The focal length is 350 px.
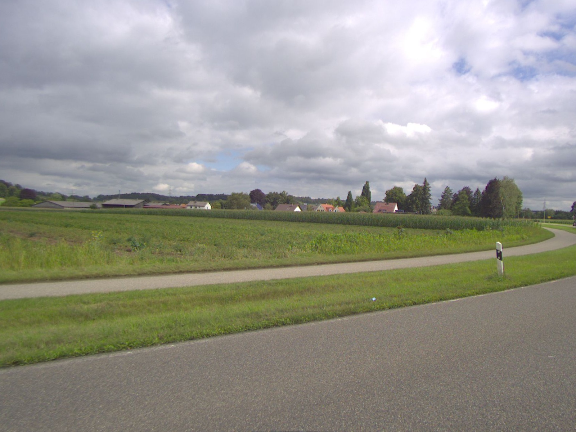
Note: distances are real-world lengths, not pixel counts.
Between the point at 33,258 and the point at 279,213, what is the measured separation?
229ft

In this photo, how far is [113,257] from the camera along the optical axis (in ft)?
37.2

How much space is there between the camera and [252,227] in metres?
38.5

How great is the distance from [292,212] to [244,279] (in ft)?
226

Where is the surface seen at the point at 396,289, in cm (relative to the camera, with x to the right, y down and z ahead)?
(231, 151, 752)

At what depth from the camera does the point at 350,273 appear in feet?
33.2

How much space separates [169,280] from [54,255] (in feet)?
14.1

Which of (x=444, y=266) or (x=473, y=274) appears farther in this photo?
(x=444, y=266)

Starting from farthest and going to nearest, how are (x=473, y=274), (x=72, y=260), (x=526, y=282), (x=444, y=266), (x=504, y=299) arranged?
(x=444, y=266)
(x=72, y=260)
(x=473, y=274)
(x=526, y=282)
(x=504, y=299)

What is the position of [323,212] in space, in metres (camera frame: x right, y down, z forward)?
(7.28, -0.59, 72.81)

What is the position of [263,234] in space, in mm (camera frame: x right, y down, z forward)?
(-2036, 1469, 29644)

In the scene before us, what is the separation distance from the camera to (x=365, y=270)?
10.7 meters

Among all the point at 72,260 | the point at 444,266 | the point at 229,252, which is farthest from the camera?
the point at 229,252

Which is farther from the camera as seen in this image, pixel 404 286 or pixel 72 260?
pixel 72 260

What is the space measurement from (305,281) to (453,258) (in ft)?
29.1

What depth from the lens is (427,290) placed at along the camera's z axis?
755cm

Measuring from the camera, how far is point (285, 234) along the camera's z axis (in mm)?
29005

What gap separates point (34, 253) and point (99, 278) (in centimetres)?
288

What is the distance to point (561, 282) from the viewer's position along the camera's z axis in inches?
355

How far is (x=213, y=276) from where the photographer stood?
955 cm

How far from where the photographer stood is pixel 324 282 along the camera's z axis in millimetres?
8924

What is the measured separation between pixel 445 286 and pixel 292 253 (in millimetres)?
7290

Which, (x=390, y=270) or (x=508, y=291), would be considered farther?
(x=390, y=270)
